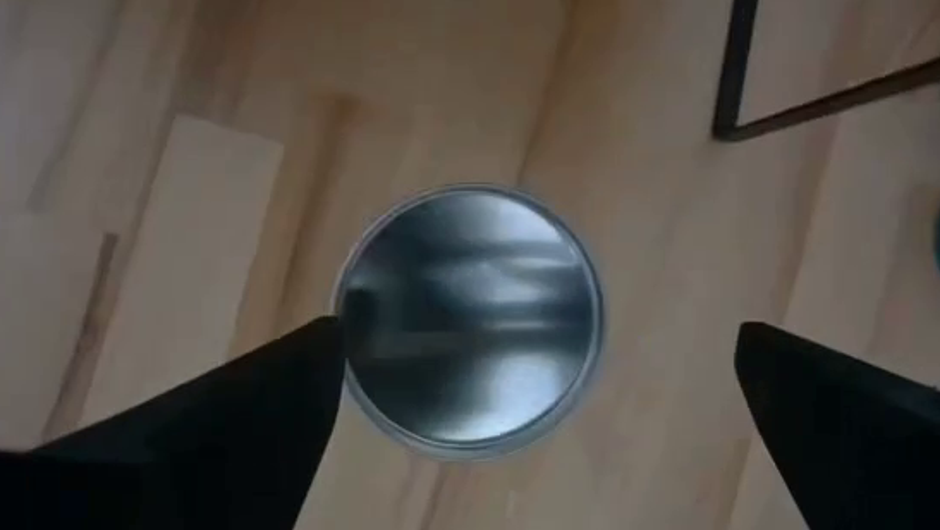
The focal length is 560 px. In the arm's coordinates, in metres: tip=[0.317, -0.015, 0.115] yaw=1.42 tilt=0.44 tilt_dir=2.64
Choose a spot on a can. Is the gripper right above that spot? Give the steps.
Can: at (471, 319)
Going straight down, the gripper lands at: (482, 318)
Offset right in the image ≈ -0.014 m
Offset up in the image ≈ 0.006 m
Image right, in the arm's axes = (cos(yaw), sin(yaw)) = (cos(1.42), sin(1.42)) = (0.150, 0.989)
Image up, in the arm's axes = (-sin(yaw), cos(yaw)) = (-0.989, 0.150)
Move = offset right × image right + offset up × image up = -0.014 × (0.150, 0.989) + 0.006 × (-0.989, 0.150) = (-0.008, -0.013) m
New position = tip + move = (0.317, -0.015) + (-0.008, -0.013) = (0.309, -0.028) m
Length of the move = √((-0.008)² + (-0.013)²) = 0.015 m
Lined up (within 0.02 m)? 0.015 < 0.02, so yes
